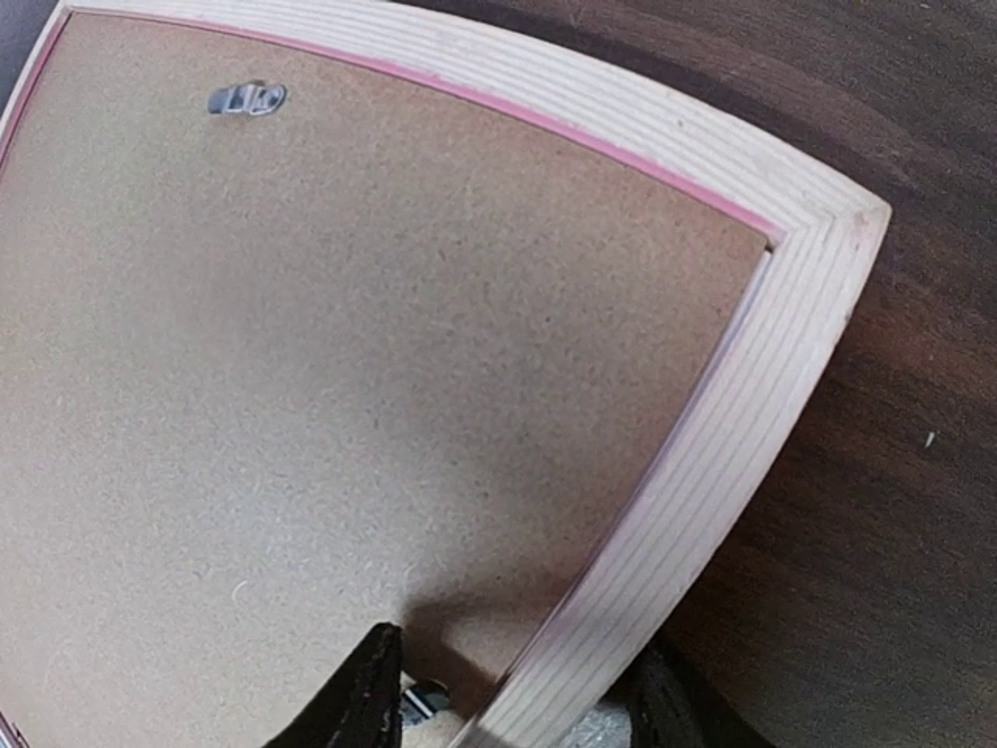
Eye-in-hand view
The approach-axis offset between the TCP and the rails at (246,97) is 6.4 cm.
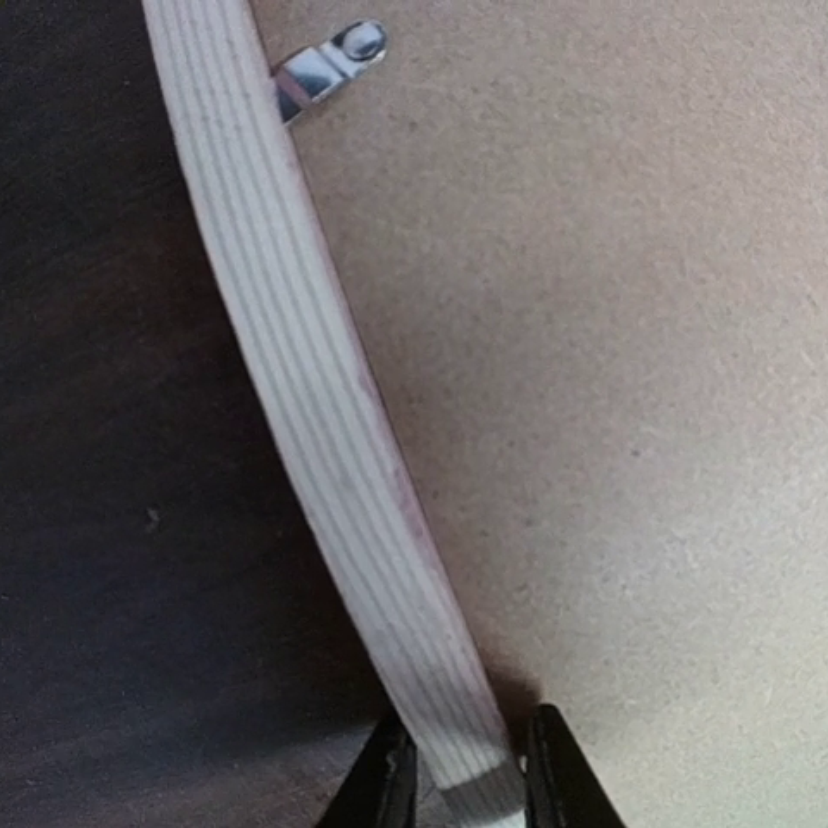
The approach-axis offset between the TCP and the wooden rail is 1.2 cm.
